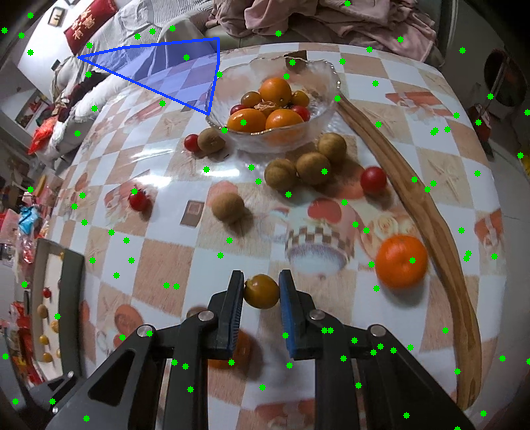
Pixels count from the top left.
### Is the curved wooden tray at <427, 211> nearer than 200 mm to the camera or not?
yes

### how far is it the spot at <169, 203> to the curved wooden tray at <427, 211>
approx. 234 mm

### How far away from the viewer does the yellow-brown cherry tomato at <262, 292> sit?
approx. 112 mm

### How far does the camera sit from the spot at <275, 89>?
approx. 168 mm

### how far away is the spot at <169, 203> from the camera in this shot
approx. 191 mm

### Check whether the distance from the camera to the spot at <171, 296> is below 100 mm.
no

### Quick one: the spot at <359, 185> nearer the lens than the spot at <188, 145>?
yes

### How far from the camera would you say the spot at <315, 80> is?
approx. 164 mm

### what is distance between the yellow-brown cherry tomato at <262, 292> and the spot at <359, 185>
approx. 116 mm

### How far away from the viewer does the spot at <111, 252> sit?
approx. 194 mm

